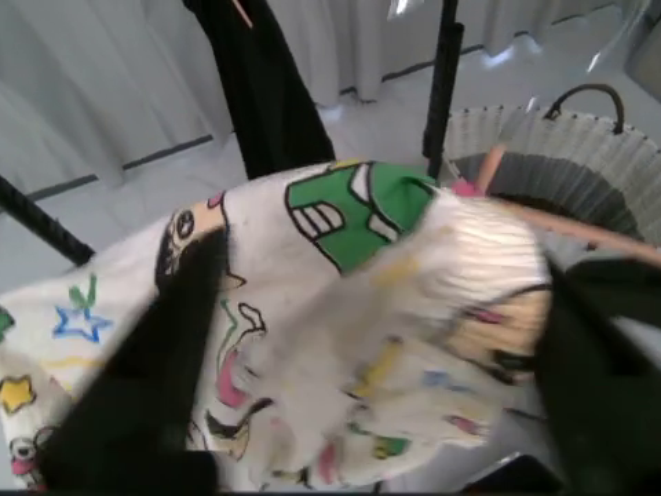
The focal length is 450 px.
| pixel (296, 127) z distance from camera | 640 mm |
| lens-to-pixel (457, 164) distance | 1108 mm |
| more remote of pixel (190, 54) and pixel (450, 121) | Pixel (190, 54) |
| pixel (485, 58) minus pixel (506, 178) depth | 545 mm |
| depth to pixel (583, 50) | 1683 mm |
